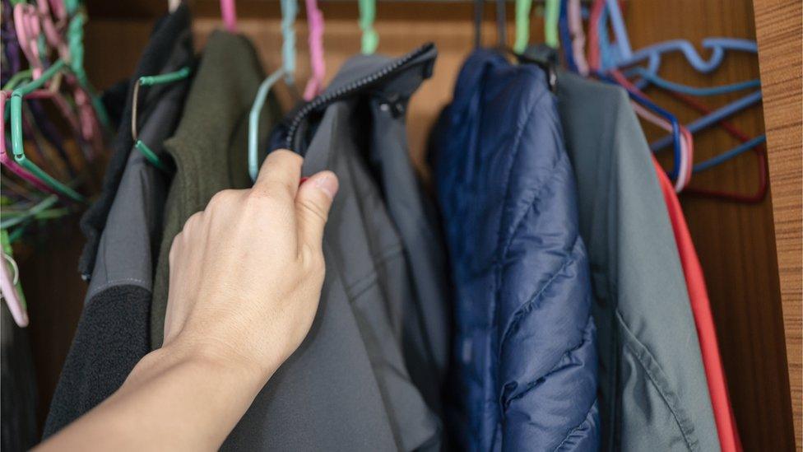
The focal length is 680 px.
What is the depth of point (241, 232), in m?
0.57
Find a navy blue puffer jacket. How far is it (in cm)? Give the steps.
Location: (516, 267)
Endpoints: (489, 50), (532, 449)
Size in the image = √((532 - 489)² + (449 - 50)²) = 401 px
Actual size ≈ 39.3 cm
Depth = focal length × actual size / size in the image = 680 × 39.3 / 401 = 66.6 cm
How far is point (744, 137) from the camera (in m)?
0.75
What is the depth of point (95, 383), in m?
0.56
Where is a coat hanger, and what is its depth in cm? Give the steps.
Location: (662, 48)
Endpoints: (600, 41), (759, 81)
Size in the image = √((759 - 600)² + (81 - 41)²) = 164 px
Actual size ≈ 20.3 cm
Depth = focal length × actual size / size in the image = 680 × 20.3 / 164 = 84.2 cm
